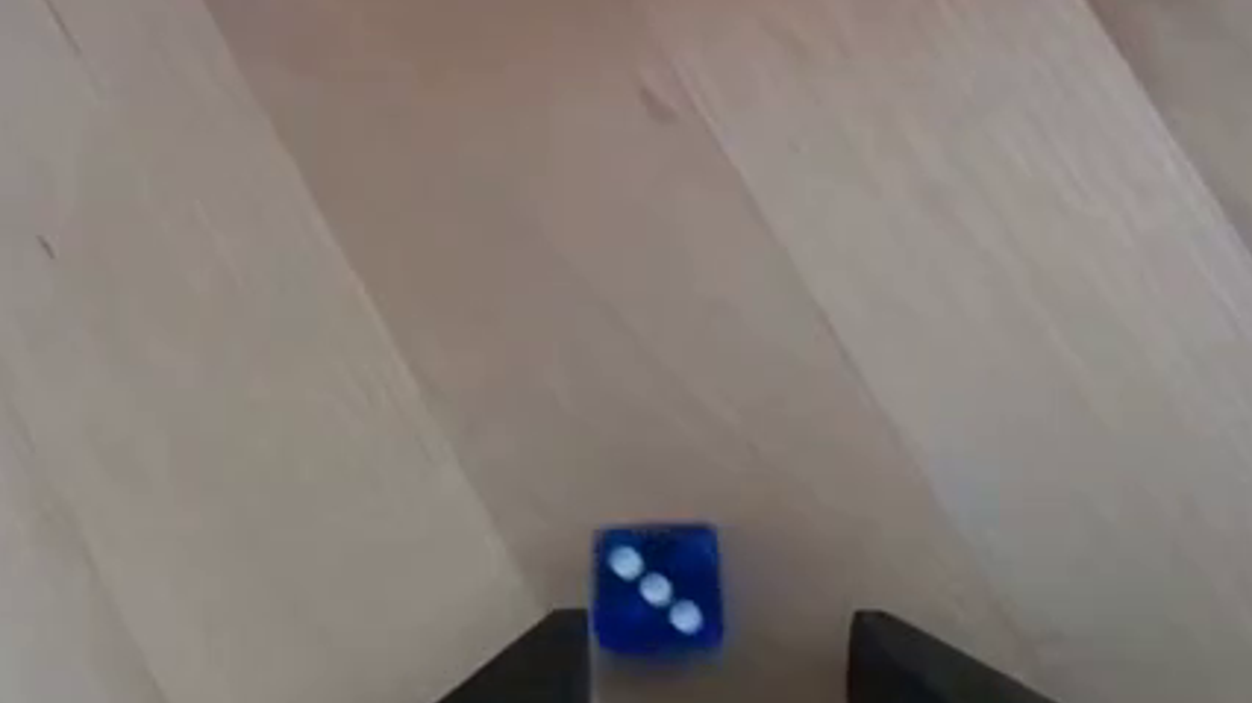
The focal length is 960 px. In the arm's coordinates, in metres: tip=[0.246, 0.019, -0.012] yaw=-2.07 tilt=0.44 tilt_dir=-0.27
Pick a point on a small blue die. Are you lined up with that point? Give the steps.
Small blue die: at (653, 589)
Spot straight below the gripper: (735, 655)
Gap right in the image ≈ -0.009 m
Gap up in the image ≈ 0.008 m
Image right, in the arm's axes = (cos(yaw), sin(yaw)) = (cos(-2.07), sin(-2.07)) = (-0.479, -0.878)
Image up, in the arm's axes = (-sin(yaw), cos(yaw)) = (0.878, -0.479)
Move = gap right × image right + gap up × image up = -0.009 × (-0.479, -0.878) + 0.008 × (0.878, -0.479) = (0.011, 0.004) m
Target = tip + move = (0.246, 0.019) + (0.011, 0.004) = (0.257, 0.023) m
Length of the move = √(0.011² + 0.004²) = 0.012 m
Lined up (within 0.02 m)? 0.012 < 0.02, so yes
